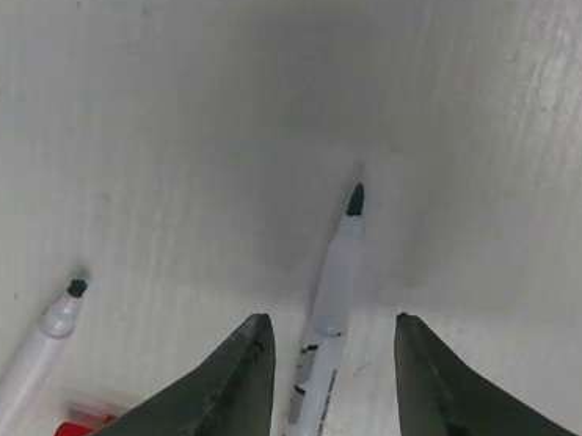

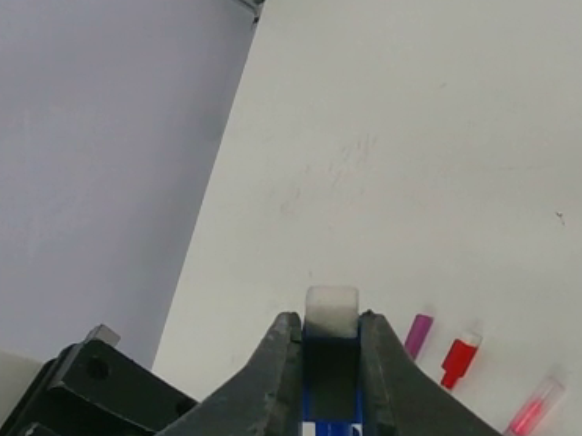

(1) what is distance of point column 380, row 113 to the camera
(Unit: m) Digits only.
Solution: 0.612
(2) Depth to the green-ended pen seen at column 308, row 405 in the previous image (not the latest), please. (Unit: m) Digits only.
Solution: 0.173
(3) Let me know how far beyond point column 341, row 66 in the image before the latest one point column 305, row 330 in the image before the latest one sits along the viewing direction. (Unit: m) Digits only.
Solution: 0.024
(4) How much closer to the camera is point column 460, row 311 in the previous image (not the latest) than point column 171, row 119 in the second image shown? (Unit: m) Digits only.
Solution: 0.737
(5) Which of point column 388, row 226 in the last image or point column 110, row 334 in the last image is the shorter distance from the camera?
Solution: point column 110, row 334 in the last image
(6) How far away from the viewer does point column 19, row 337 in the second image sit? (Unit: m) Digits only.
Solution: 0.787
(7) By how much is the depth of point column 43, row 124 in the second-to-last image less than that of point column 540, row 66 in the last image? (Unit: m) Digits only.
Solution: 0.328
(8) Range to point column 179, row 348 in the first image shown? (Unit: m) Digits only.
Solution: 0.173
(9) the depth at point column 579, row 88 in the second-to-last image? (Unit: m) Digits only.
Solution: 0.134
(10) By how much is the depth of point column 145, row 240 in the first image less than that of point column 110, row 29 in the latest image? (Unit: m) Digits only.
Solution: 0.677
